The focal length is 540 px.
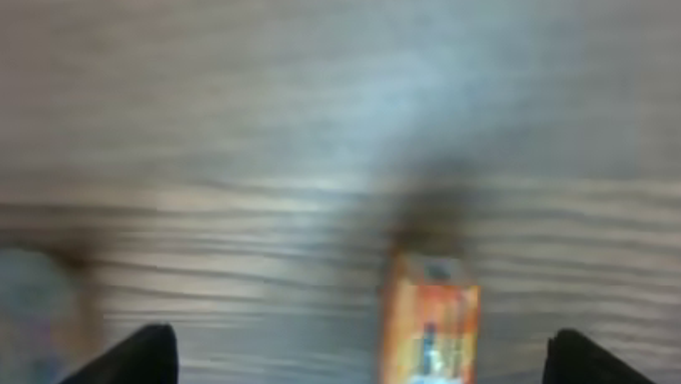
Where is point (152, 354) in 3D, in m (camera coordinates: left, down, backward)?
(0.029, 0.025, -0.088)

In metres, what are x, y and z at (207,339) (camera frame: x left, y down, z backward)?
(0.052, 0.058, -0.218)

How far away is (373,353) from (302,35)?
12.4 cm

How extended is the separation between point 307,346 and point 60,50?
0.504ft

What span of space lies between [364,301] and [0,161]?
15.8cm

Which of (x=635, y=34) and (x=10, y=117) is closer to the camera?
(x=635, y=34)

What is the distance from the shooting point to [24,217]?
225 mm

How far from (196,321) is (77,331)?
4.2 centimetres

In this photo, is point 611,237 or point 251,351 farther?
point 251,351

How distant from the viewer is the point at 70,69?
219 millimetres

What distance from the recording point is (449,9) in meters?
0.20

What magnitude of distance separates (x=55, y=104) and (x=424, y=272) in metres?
0.16

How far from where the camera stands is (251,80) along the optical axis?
0.21 metres

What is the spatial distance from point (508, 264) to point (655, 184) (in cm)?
6.1

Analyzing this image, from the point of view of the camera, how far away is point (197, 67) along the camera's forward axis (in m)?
0.21

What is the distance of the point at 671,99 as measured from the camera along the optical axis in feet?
0.62

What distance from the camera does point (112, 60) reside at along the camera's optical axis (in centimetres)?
21.6

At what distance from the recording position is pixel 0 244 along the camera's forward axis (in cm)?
22.7

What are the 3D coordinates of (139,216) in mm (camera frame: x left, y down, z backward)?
(79, 9, -219)

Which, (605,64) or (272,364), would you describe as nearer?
(605,64)

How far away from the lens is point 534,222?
0.20 meters
